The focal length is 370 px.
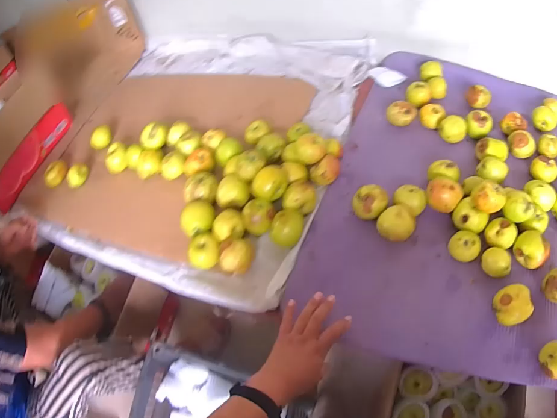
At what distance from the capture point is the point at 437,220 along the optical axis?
0.632 meters

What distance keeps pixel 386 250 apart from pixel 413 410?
327 mm

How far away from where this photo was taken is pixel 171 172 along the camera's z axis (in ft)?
2.608

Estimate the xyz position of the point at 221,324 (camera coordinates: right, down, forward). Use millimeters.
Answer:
(-170, 308, 985)

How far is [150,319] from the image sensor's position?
2.976 feet

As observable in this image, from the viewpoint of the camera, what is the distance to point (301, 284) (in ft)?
2.049

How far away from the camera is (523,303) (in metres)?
0.465

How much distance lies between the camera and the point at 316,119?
0.857 m

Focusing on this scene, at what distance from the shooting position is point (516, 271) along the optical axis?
548 millimetres

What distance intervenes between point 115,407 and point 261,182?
88.8 centimetres

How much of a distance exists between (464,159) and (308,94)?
0.433 metres

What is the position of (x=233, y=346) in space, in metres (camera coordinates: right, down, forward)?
(-0.142, 0.372, 0.980)

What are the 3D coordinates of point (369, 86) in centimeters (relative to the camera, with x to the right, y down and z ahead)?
(22.2, -32.3, 90.9)

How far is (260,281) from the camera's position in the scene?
0.650 metres

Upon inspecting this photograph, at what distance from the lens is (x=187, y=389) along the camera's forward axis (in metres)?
0.758
